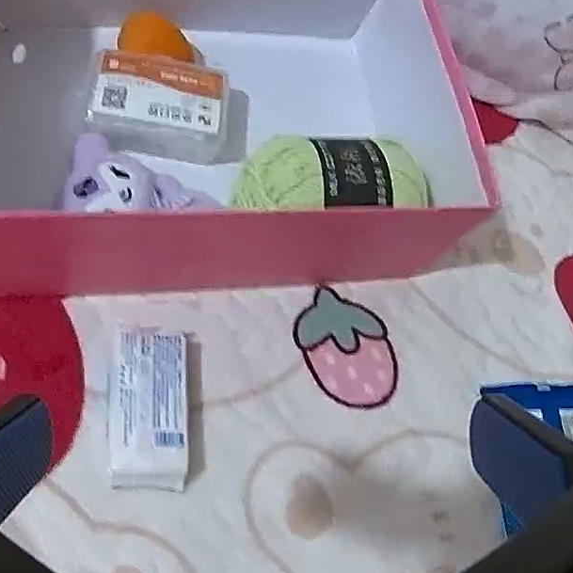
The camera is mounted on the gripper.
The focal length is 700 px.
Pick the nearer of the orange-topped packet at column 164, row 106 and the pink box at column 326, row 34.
The orange-topped packet, it seems.

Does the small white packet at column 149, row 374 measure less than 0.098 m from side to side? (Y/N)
Y

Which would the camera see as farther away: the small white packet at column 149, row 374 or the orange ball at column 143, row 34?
The orange ball, I'd say.

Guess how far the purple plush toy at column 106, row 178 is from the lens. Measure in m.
The purple plush toy at column 106, row 178 sits about 0.409 m away.

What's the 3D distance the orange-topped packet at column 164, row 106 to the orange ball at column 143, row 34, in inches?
approx 2.5 in

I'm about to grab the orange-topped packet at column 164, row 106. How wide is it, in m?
My estimate is 0.087 m.

